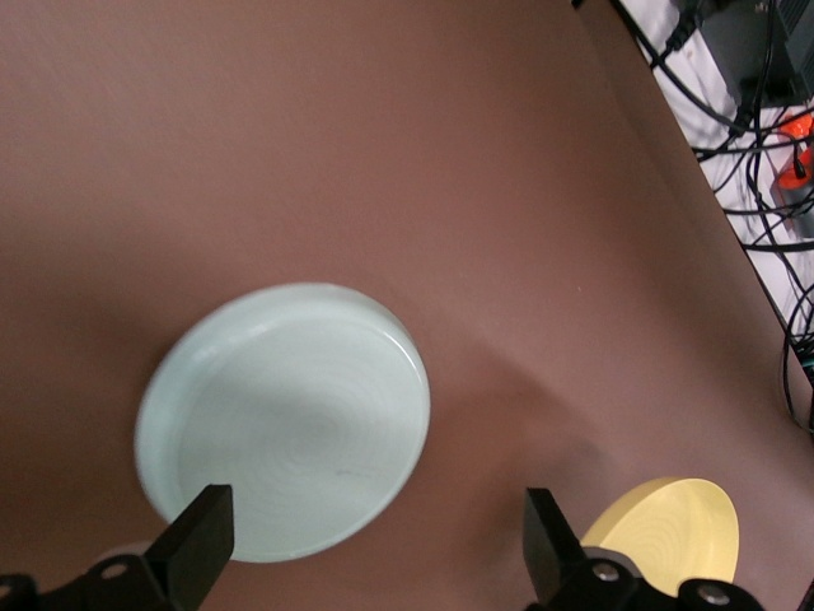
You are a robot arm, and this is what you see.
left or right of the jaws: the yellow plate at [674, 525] Right
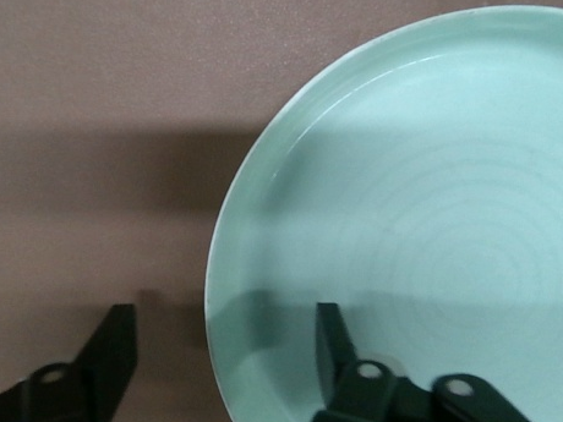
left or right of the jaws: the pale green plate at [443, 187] Right
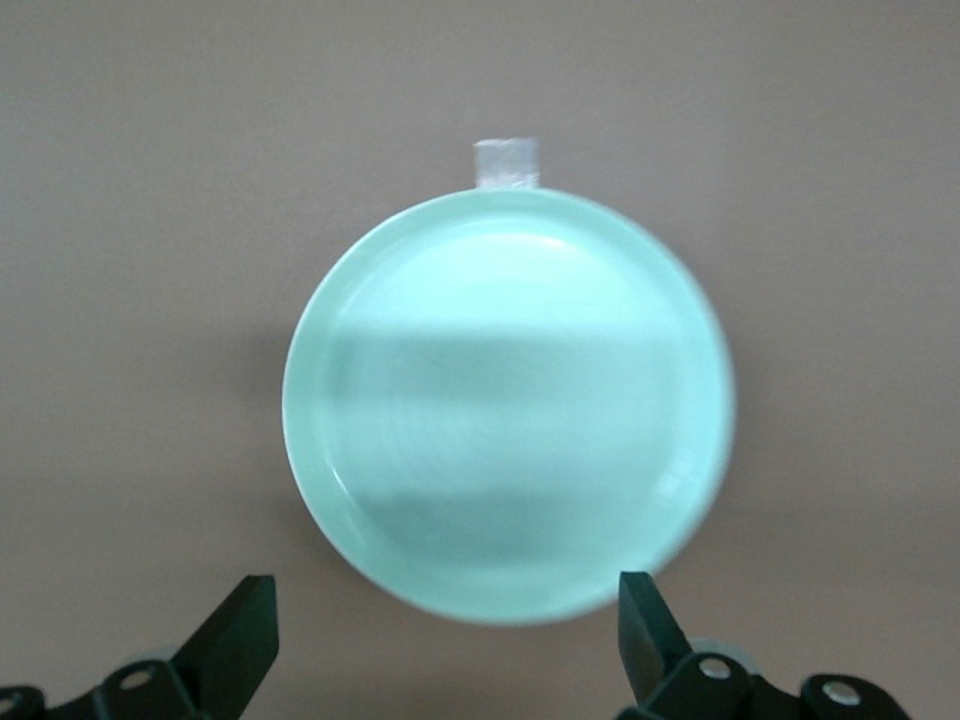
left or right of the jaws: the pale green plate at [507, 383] Right
